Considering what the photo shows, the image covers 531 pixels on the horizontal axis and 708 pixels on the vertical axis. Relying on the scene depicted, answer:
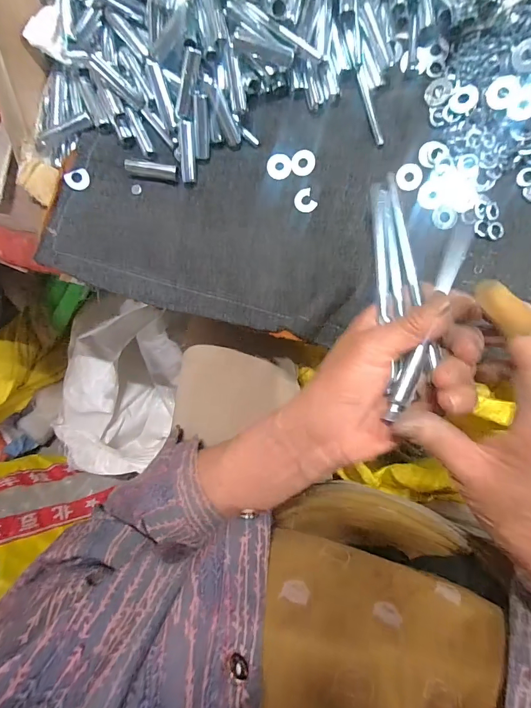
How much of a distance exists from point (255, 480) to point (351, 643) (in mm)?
105

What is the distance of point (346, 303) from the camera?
291mm

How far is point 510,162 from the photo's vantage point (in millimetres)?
272

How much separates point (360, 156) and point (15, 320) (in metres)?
0.783

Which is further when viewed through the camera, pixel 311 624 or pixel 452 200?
pixel 452 200

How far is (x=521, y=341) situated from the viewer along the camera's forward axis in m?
0.187

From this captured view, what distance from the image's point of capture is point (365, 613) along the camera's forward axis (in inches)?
8.85

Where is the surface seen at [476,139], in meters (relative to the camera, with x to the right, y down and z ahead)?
(0.155, -0.158, 0.272)

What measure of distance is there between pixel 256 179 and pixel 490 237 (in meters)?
0.187

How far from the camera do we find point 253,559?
0.232 metres

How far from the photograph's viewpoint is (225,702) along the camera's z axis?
0.571ft

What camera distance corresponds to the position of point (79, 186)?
1.006ft

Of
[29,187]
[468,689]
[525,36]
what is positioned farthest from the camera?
[29,187]

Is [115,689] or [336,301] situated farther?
[336,301]

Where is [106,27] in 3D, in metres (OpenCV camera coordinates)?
(-0.121, -0.249, 0.279)

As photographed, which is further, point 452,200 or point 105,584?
point 452,200

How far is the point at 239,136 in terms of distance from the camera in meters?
0.295

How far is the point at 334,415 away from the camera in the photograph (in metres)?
0.228

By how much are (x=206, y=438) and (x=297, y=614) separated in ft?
0.548

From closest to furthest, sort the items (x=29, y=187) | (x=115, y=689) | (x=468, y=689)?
1. (x=115, y=689)
2. (x=468, y=689)
3. (x=29, y=187)

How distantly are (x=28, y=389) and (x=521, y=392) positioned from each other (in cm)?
85.4

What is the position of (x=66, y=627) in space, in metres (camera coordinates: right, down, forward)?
(-0.093, 0.127, 0.178)

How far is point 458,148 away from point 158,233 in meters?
0.242
